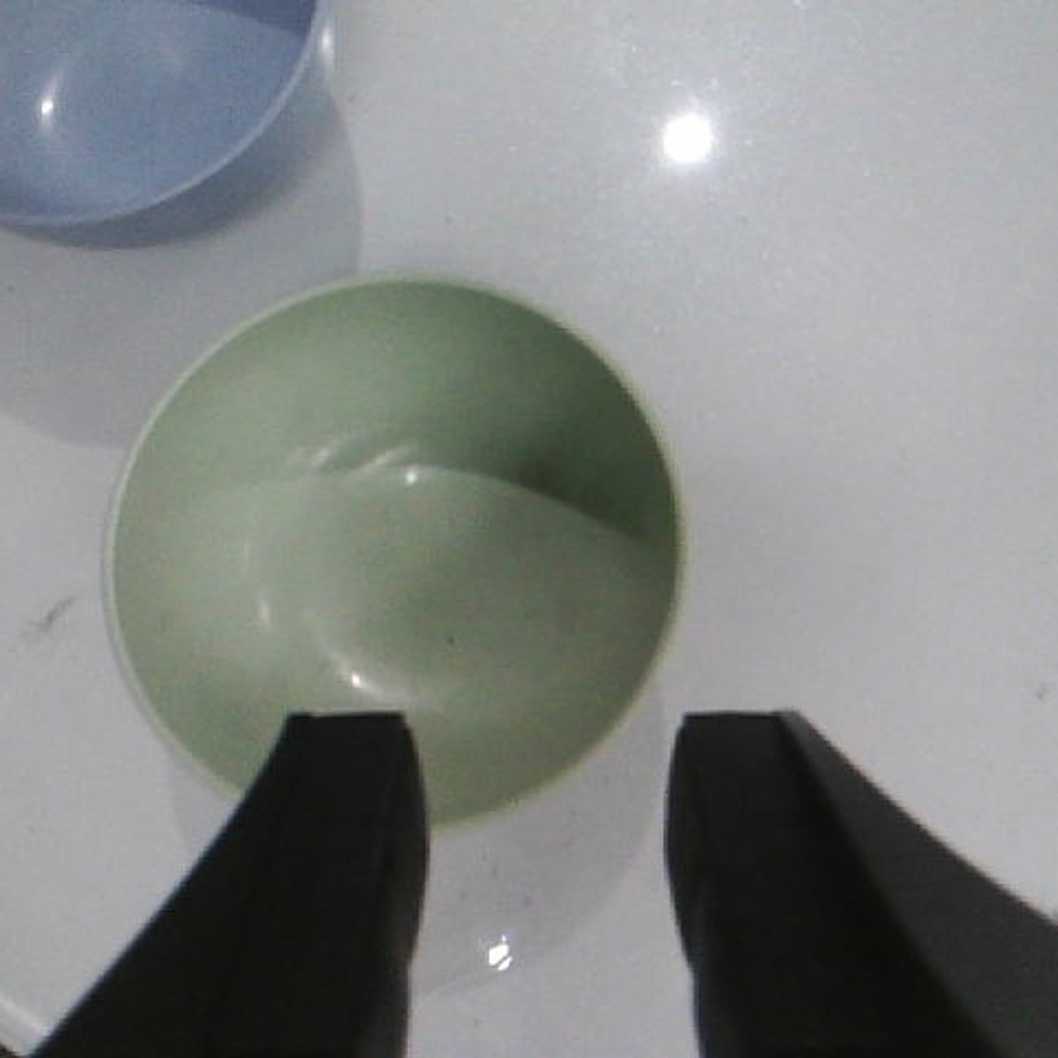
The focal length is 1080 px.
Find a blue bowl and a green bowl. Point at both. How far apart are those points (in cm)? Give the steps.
Blue bowl: pixel (58, 115), depth ≈ 34.4 cm
Green bowl: pixel (397, 501), depth ≈ 30.8 cm
Offset in the image plane ≈ 16.4 cm
Depth offset = 34.4 - 30.8 = 3.6 cm
Total distance = sqrt(offset in the image plane^2 + depth offset^2) = sqrt(16.4^2 + 3.6^2) = 16.8 cm
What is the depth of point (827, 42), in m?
0.328
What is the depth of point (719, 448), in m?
0.304
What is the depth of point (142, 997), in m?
0.073
